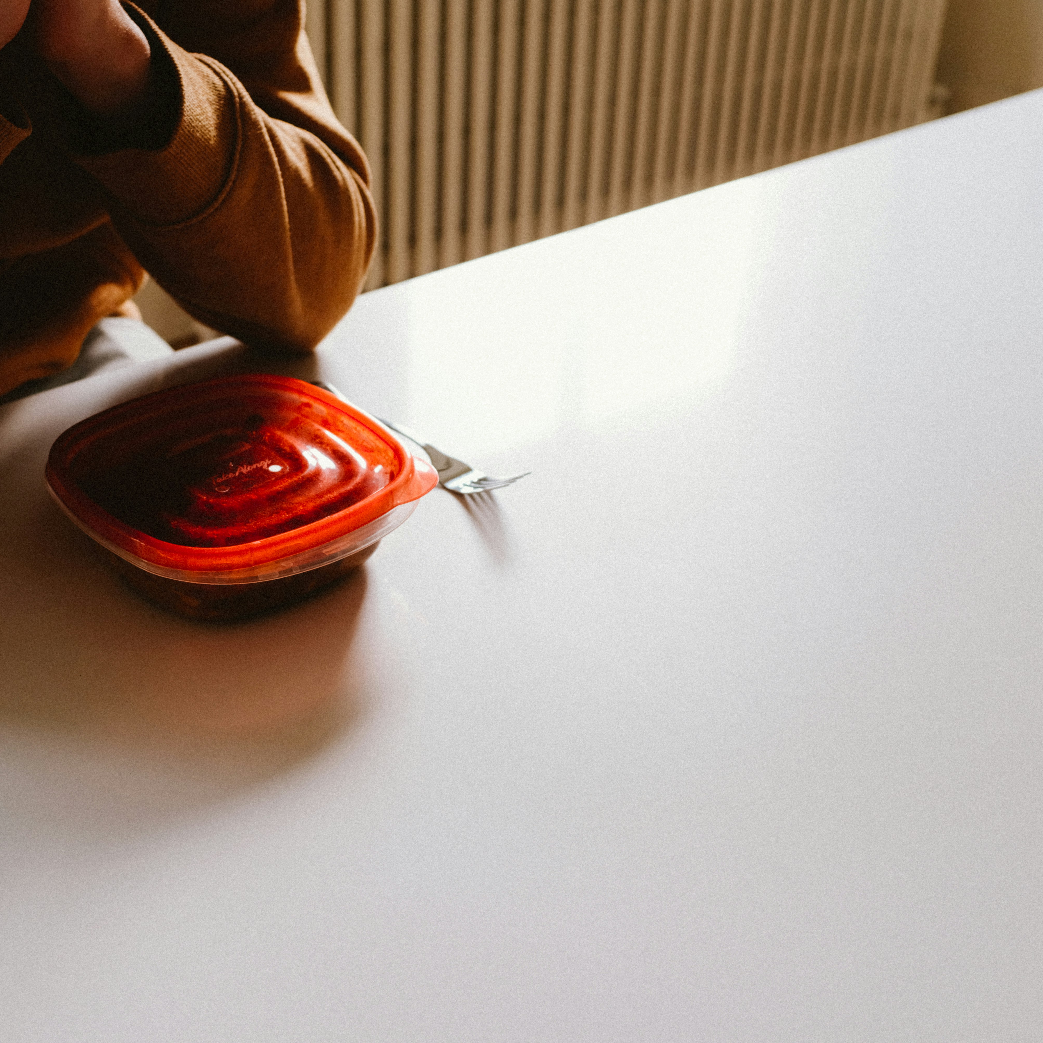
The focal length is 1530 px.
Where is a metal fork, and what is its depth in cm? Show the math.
Location: (440, 459)
Edges: (312, 382), (499, 488)
Apparent size = sqrt((499 - 312)^2 + (488 - 382)^2) = 215 px
Actual size: about 11.3 cm
Depth = focal length * actual size / apparent size = 1530 * 11.3 / 215 = 80.4 cm
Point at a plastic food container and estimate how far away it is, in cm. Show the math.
Location: (235, 491)
Edges: (54, 495), (435, 482)
Apparent size = sqrt((435 - 54)^2 + (495 - 482)^2) = 381 px
Actual size: about 18.0 cm
Depth = focal length * actual size / apparent size = 1530 * 18.0 / 381 = 72.3 cm
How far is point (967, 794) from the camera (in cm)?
62.3
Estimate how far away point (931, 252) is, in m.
1.01
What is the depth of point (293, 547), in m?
0.69
